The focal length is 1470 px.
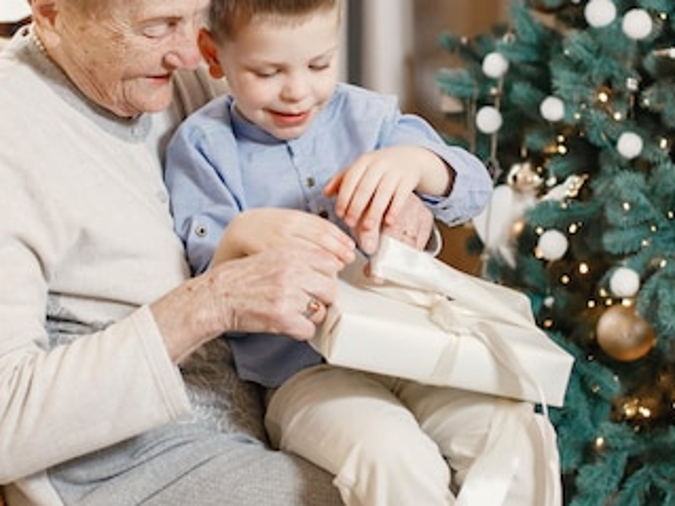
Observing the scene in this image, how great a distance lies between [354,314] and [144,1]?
430 millimetres

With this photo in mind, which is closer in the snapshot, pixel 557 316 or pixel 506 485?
pixel 506 485

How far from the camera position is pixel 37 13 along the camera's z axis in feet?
5.66

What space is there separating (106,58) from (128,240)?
216 mm

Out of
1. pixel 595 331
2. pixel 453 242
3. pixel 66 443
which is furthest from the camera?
pixel 453 242

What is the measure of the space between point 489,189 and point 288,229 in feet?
1.42

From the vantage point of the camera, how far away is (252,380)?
188 centimetres

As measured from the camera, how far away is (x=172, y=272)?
1798mm

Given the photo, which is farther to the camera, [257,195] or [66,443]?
[257,195]

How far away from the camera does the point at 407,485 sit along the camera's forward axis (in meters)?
1.57

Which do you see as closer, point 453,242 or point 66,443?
point 66,443

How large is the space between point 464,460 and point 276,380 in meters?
0.29

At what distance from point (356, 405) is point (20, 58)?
58cm

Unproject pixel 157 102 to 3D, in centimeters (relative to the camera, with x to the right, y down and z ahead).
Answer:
(-22, -18, 176)

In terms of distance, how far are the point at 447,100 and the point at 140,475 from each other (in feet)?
5.09

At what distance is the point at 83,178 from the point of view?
1715 mm

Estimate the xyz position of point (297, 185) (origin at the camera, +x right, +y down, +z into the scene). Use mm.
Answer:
(-54, -90, 1959)

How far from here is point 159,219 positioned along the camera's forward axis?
182 cm

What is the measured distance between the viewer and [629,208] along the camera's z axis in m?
2.64

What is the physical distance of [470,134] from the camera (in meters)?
2.89

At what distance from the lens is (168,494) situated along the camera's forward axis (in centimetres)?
169

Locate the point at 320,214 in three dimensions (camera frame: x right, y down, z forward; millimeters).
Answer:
(-22, -50, 1951)

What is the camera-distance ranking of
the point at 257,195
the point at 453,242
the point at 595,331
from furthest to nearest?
the point at 453,242 > the point at 595,331 > the point at 257,195
